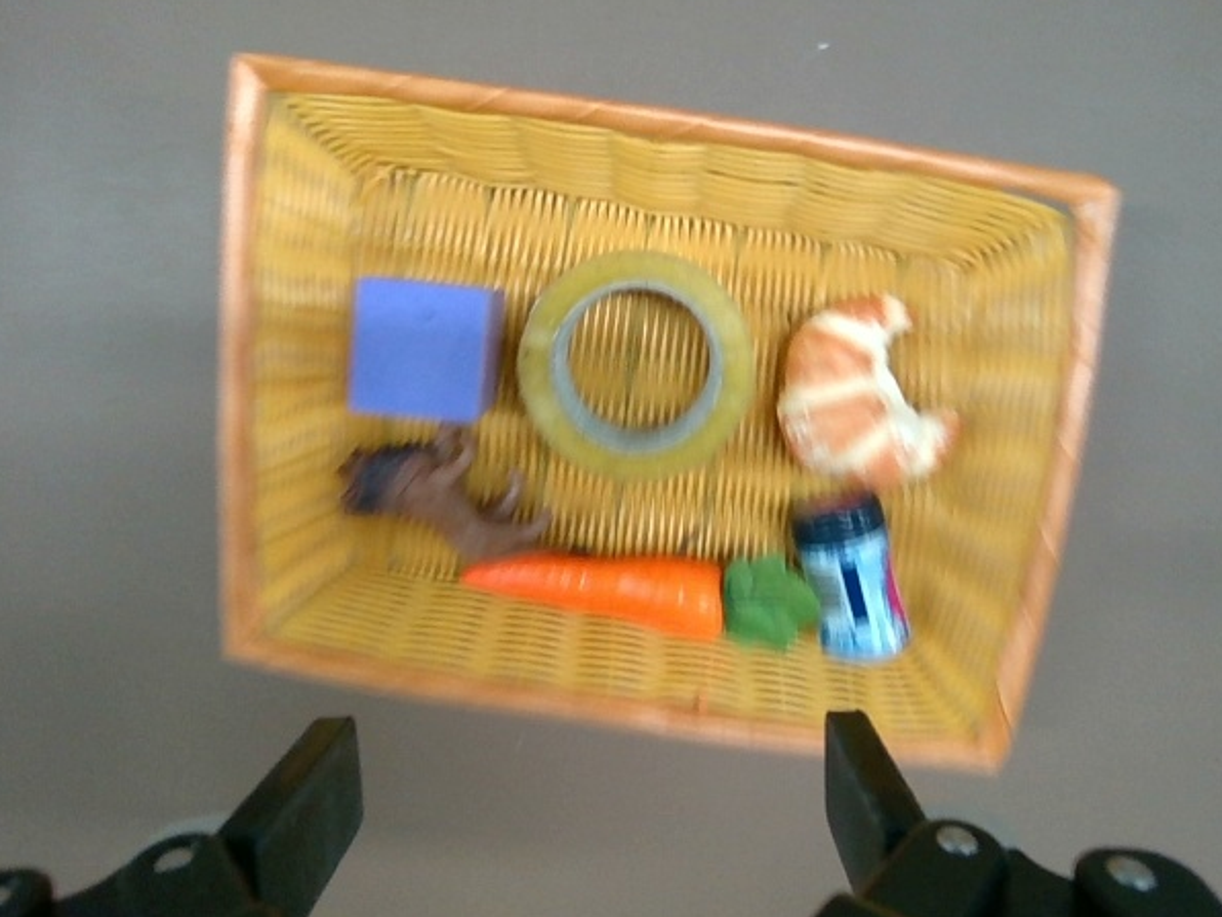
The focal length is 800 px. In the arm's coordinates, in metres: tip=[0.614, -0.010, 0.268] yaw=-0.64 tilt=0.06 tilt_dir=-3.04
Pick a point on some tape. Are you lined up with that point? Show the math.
Tape: at (630, 454)
Going straight down, the gripper lands at: (641, 483)
Error right in the picture ~ -0.005 m
Error up in the picture ~ 0.015 m
Picture right, in the arm's axes = (cos(yaw), sin(yaw)) = (cos(-0.64), sin(-0.64)) = (0.802, -0.597)
Picture up, in the arm's axes = (-sin(yaw), cos(yaw)) = (0.597, 0.802)
Move = error right * picture right + error up * picture up = -0.005 * (0.802, -0.597) + 0.015 * (0.597, 0.802) = (0.005, 0.015) m
New position = tip + move = (0.614, -0.010) + (0.005, 0.015) = (0.619, 0.005) m
Distance to move = sqrt(0.005**2 + 0.015**2) = 0.016 m
Lined up (within 0.02 m)? 0.016 < 0.02, so yes
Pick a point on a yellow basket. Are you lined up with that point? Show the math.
Yellow basket: at (361, 171)
Going straight down, the gripper lands at: (641, 483)
Error right in the picture ~ -0.139 m
Error up in the picture ~ 0.155 m
Picture right, in the arm's axes = (cos(yaw), sin(yaw)) = (cos(-0.64), sin(-0.64)) = (0.802, -0.597)
Picture up, in the arm's axes = (-sin(yaw), cos(yaw)) = (0.597, 0.802)
Move = error right * picture right + error up * picture up = -0.139 * (0.802, -0.597) + 0.155 * (0.597, 0.802) = (-0.019, 0.207) m
New position = tip + move = (0.614, -0.010) + (-0.019, 0.207) = (0.595, 0.197) m
Distance to move = sqrt((-0.019)**2 + 0.207**2) = 0.208 m
Lined up (within 0.02 m)? 0.208 >= 0.02, so no
